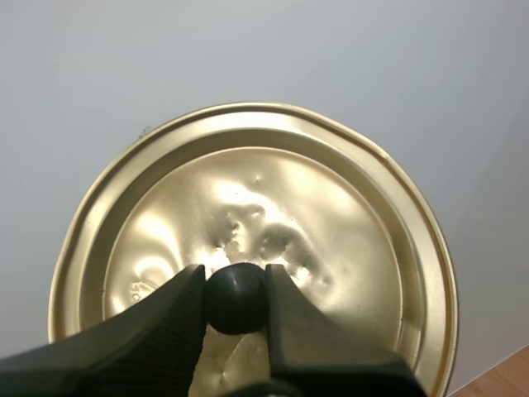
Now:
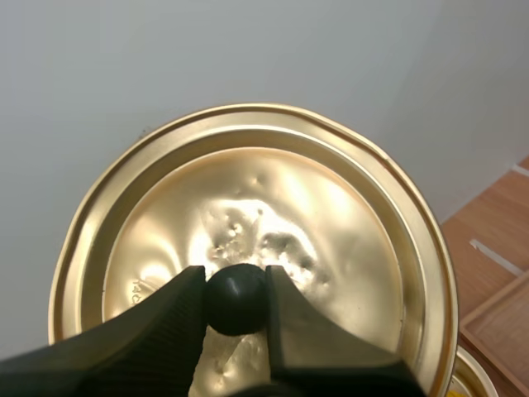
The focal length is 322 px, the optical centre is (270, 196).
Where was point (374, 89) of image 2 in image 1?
[436, 213]
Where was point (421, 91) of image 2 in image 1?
[483, 215]
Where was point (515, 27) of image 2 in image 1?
out of view
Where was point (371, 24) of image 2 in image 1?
[432, 163]
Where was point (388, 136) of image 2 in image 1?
[453, 254]
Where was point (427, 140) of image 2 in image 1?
[494, 259]
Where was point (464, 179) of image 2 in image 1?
out of view
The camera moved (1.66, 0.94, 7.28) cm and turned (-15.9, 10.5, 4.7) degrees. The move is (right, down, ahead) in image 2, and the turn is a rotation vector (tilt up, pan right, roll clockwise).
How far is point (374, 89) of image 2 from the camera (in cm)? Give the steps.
Same point in image 1: (436, 213)
Lens distortion: small
Without the rotation = (436, 213) rotated by (15.9, -10.5, -4.7) degrees = (368, 113)
Shift in y = 113 - 89 = 24 px
Pixels from centre = 113 - 196 = -83 px
Depth = (focal length * move down - pixels from centre * move ahead) / shift = (322 * 0.94 - (-83) * 7.28) / 24 = (302.68 - (-604.24)) / 24 = 906.92 / 24 = 37.8 cm
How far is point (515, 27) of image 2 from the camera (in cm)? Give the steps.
Same point in image 1: out of view, so can't triangulate
Depth ~ 40.9 cm
